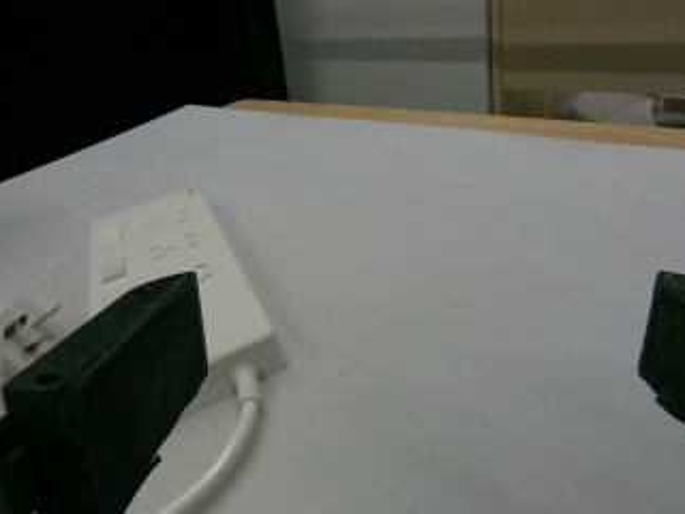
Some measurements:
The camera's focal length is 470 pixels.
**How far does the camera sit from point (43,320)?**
I'd say 0.271 meters.

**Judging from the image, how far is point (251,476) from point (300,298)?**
roughly 0.111 meters

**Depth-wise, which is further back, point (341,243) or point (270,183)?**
The farther one is point (270,183).

